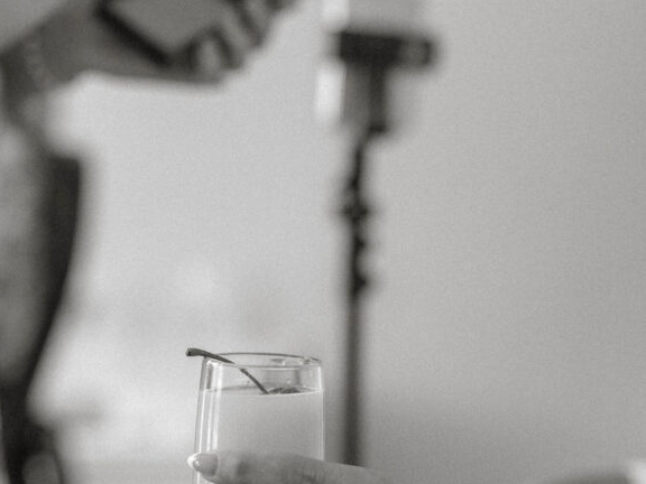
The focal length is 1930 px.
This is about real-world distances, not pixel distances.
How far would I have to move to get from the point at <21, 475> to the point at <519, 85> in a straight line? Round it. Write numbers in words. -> Two feet.
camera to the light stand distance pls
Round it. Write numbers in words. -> Five feet.
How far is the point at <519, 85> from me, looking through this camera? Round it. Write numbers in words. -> Seven feet.
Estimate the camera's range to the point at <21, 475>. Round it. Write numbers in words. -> Six feet.
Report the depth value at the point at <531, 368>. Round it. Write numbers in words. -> Seven feet.
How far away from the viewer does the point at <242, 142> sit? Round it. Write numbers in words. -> Seven feet.
